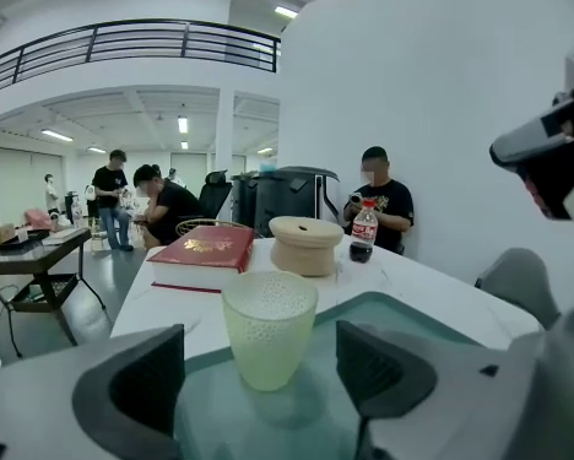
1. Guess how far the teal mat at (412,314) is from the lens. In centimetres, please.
26.3 cm.
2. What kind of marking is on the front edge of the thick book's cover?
A gold-coloured decorative design
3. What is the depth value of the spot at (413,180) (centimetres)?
119.0 cm.
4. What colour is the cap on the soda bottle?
Red
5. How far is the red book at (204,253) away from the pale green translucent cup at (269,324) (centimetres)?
26.1 cm.
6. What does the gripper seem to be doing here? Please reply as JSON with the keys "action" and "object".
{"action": "grasping or releasing", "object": "cup"}
